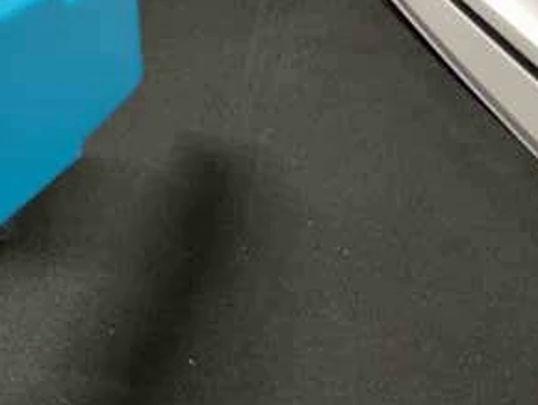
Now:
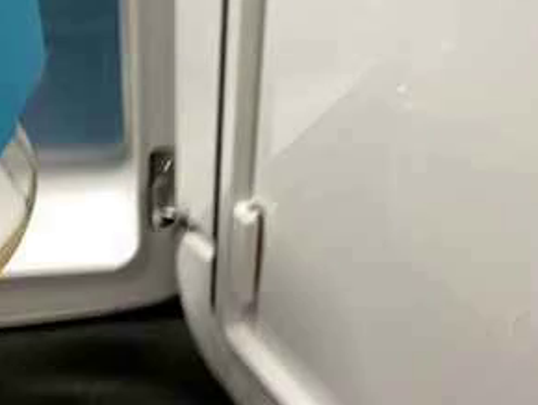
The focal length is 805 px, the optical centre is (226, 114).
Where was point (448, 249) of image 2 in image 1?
out of view
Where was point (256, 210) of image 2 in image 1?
out of view
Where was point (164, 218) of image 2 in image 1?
out of view
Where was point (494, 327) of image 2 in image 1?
out of view
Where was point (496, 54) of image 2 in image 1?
out of view
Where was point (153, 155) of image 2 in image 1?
out of view
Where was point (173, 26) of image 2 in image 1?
out of view
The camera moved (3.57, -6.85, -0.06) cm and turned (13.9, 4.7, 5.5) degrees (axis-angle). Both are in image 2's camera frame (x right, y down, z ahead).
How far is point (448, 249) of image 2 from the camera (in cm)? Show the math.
Same point in image 1: out of view, so can't triangulate
Depth by eye ≈ 17.4 cm
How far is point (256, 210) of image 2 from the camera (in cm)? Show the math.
Same point in image 1: out of view, so can't triangulate
Depth by eye ≈ 23.8 cm
